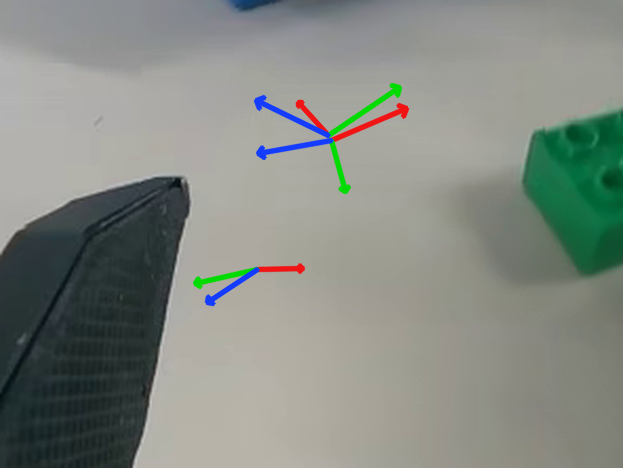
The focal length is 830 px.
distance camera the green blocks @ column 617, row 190 It's about 18.1cm away.
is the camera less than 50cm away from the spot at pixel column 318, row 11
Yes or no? yes
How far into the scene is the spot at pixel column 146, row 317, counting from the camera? The depth is 9.2cm.
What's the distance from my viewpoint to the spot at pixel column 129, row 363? About 8.6cm.
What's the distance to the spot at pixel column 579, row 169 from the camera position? Close to 18.8cm.
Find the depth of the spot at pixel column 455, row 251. About 20.0cm.
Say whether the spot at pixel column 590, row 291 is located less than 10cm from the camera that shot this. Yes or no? no
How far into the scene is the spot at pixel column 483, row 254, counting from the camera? The depth is 20.0cm.
